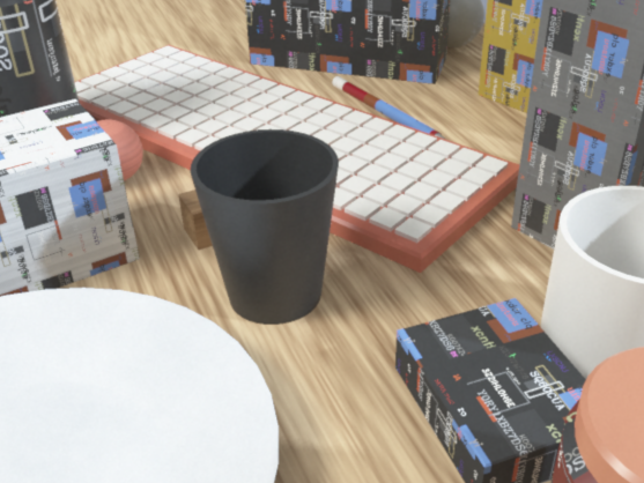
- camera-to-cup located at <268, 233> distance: 0.378 m.
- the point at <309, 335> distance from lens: 0.416 m.
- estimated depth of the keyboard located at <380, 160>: 0.531 m.
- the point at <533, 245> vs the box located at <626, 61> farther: The point at <533, 245>.
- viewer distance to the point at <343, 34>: 0.665 m.
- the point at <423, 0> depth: 0.628 m.
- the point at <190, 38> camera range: 0.761 m.
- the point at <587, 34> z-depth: 0.393 m.
